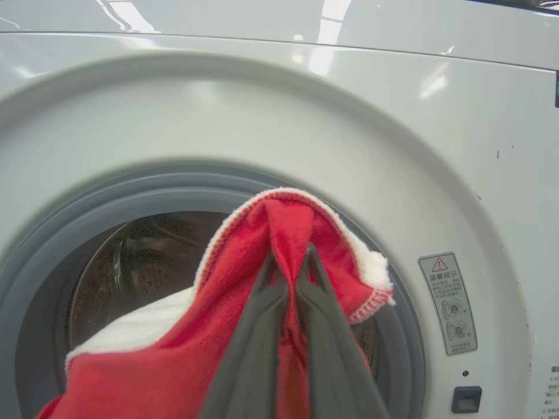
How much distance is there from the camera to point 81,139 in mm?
176

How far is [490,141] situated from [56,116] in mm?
268

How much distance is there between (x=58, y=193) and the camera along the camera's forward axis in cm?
18.0

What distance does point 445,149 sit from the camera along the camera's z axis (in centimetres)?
16.2

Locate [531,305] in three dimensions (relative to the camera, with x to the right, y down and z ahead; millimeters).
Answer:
(165, 63, 173)

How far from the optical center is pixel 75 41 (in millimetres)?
164

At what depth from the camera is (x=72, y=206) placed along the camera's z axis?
17.8cm

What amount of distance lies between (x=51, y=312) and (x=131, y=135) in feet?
0.521

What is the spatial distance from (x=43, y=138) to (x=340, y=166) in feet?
0.615

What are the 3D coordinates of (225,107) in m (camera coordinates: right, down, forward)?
(-0.033, -0.062, 0.172)

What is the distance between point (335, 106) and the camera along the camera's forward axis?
16.6 centimetres

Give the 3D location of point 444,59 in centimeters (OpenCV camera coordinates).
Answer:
(9.8, -8.9, 15.9)

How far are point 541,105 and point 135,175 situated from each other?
256 millimetres

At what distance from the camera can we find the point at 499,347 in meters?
0.191

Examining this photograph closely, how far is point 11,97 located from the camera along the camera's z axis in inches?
6.57

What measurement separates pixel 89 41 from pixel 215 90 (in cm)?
7.9

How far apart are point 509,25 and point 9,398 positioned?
1.377 ft

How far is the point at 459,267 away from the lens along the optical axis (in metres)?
0.185
